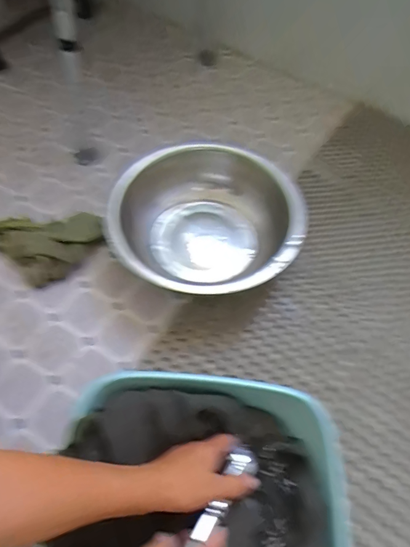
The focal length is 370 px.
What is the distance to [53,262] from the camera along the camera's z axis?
0.649m

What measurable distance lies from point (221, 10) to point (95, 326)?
3.331ft

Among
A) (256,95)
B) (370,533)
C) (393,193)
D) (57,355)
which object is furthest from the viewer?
(256,95)

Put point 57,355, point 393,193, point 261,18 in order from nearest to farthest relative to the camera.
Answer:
point 57,355, point 393,193, point 261,18

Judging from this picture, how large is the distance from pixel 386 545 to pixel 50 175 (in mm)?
854

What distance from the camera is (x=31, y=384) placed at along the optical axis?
22.74 inches

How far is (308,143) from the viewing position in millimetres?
946

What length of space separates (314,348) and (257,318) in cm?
10.6

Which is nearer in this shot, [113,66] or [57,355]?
[57,355]

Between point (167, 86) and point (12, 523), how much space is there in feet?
3.191

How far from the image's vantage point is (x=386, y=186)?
33.10 inches

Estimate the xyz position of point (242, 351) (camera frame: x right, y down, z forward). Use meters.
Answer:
(0.062, 0.129, 0.618)

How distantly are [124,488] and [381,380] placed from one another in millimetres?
446

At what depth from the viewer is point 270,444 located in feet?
1.603

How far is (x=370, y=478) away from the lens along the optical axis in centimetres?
53.3

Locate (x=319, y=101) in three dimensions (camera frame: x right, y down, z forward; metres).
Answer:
(0.305, -0.456, 0.994)

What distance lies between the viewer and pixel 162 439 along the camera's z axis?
1.468 ft

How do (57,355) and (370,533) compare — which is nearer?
(370,533)

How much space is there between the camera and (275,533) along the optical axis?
0.442m

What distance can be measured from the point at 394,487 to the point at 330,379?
16.5 cm

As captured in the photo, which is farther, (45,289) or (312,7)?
(312,7)

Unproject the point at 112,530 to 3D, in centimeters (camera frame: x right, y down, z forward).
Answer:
(-9.9, 27.7, 40.3)

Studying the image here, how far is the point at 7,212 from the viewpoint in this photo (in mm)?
764
